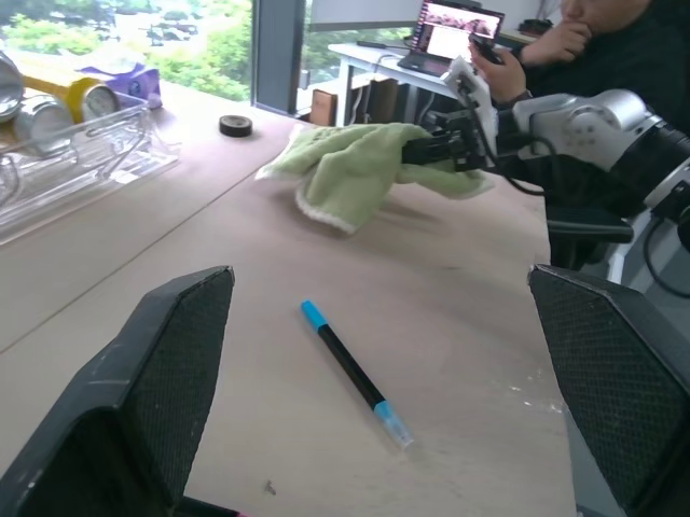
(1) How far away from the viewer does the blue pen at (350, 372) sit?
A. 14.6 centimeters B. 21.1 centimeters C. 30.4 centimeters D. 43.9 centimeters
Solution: C
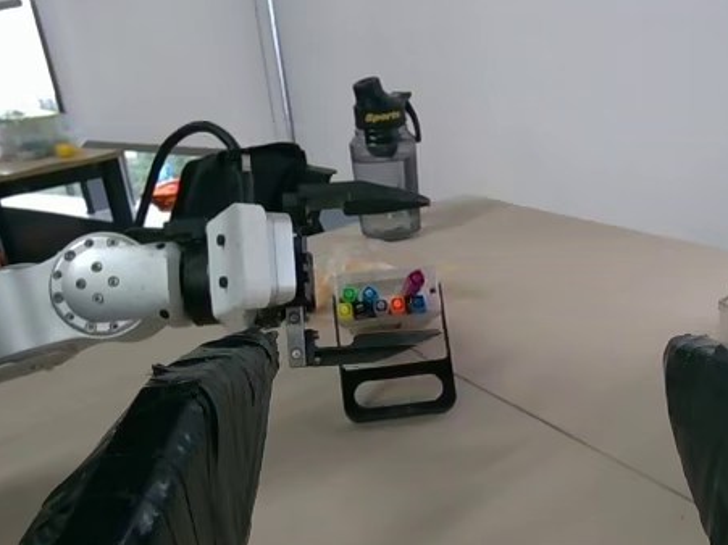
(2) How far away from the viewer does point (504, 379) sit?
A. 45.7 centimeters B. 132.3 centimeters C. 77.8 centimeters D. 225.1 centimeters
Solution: A
